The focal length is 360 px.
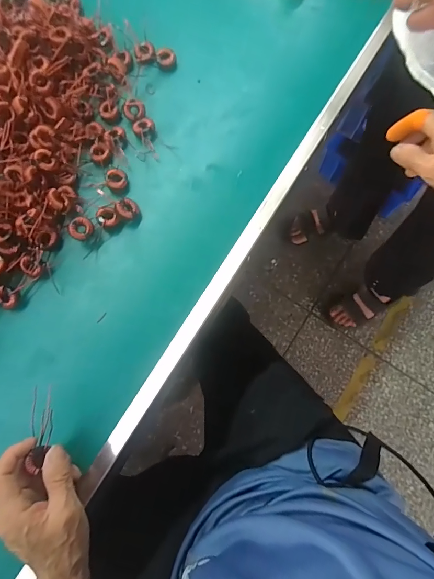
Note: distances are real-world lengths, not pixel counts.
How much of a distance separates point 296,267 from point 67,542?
38.26 inches

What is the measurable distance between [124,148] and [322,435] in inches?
18.75

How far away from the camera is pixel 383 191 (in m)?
0.86

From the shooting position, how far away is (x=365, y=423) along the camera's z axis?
1.05 metres

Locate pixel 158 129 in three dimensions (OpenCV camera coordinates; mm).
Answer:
(-76, -206, 457)

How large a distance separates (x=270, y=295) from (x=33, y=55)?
2.850 ft

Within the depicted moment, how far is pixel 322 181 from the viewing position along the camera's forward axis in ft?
3.74

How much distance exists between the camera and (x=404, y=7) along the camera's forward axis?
11.85 inches

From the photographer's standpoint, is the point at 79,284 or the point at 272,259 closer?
the point at 79,284

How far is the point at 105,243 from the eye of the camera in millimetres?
428

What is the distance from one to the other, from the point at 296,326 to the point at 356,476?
68.6cm

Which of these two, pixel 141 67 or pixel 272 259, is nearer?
pixel 141 67

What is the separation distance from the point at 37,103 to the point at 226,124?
0.23 m

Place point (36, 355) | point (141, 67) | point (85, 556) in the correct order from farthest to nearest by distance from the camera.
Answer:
1. point (141, 67)
2. point (36, 355)
3. point (85, 556)

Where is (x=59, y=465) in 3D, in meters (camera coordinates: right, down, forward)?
(-0.144, 0.161, 0.325)

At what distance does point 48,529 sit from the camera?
0.30m

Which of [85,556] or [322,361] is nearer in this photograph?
[85,556]

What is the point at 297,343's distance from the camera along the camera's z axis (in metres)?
1.10

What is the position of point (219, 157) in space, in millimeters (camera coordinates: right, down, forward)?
(3, -169, 453)

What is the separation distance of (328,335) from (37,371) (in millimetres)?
898

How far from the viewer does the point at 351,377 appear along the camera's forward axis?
107.5cm

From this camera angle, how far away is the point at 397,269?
3.070 ft

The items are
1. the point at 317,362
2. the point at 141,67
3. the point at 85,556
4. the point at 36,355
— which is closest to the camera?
the point at 85,556
